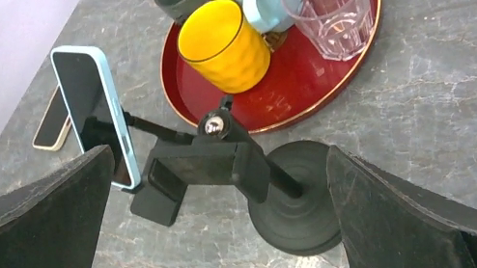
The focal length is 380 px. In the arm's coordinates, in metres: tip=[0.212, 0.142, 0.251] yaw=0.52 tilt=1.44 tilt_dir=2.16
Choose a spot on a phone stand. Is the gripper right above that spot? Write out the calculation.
Phone stand: at (282, 184)
Spot straight below the gripper: (361, 251)
Offset right in the picture ≈ -0.046 m
Offset up in the picture ≈ 0.053 m
Picture right, in the arm's axes = (cos(yaw), sin(yaw)) = (cos(0.52), sin(0.52)) = (0.868, 0.497)
Picture up, in the arm's axes = (-sin(yaw), cos(yaw)) = (-0.497, 0.868)
Move = offset right · picture right + offset up · picture up = -0.046 · (0.868, 0.497) + 0.053 · (-0.497, 0.868) = (-0.066, 0.023) m
Target = tip + move = (0.212, 0.142) + (-0.066, 0.023) = (0.146, 0.165) m
Distance to move = √((-0.066)² + 0.023²) = 0.070 m
Lined up (within 0.02 m)? 0.070 ≥ 0.02, so no
